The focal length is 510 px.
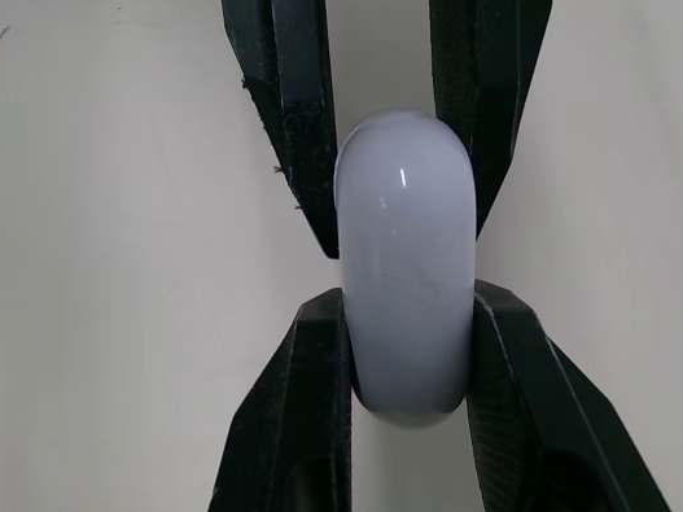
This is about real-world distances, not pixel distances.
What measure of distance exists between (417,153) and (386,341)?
0.090ft

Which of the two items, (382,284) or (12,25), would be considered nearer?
(382,284)

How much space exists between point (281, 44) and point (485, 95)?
0.109 feet

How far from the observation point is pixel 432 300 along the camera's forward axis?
7.1 cm

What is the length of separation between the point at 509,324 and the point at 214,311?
12.1cm

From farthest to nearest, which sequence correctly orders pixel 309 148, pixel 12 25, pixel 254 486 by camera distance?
pixel 12 25 > pixel 309 148 > pixel 254 486

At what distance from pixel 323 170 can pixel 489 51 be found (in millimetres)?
33

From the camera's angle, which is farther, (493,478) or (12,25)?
(12,25)

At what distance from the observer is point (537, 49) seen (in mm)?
78

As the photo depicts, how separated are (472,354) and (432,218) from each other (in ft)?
0.083

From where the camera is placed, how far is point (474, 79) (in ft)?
0.266

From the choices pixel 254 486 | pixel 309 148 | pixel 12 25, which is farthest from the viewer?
pixel 12 25

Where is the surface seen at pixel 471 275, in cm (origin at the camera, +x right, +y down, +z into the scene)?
(1.9, 0.3, 7.5)

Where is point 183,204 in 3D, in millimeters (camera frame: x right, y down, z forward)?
(-55, -18, 180)

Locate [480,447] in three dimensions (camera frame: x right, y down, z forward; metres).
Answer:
(0.021, 0.030, 0.077)

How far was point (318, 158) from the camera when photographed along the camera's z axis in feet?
0.278

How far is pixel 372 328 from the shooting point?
7.4cm

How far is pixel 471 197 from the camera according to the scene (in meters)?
0.074

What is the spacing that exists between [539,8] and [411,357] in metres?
0.056

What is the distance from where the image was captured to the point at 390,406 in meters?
0.076

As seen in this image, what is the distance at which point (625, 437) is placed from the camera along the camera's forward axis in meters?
0.060

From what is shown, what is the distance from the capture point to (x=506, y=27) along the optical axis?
0.077m
